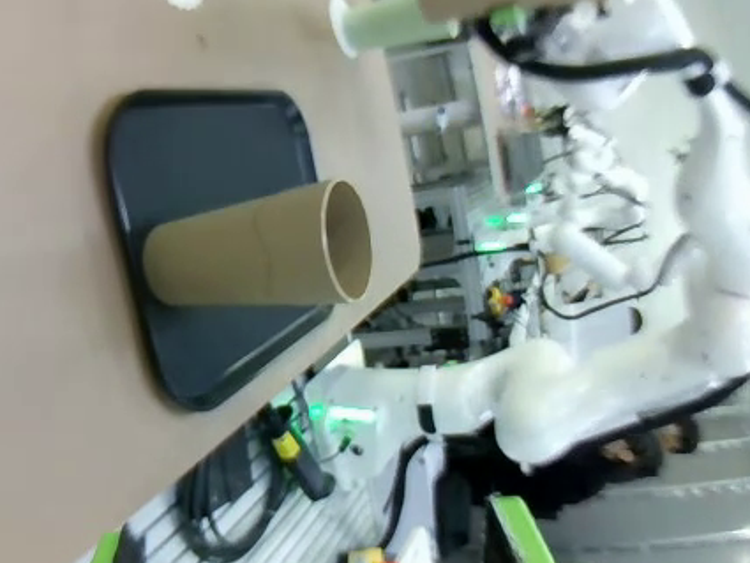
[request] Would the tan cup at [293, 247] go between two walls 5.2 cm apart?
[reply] No.
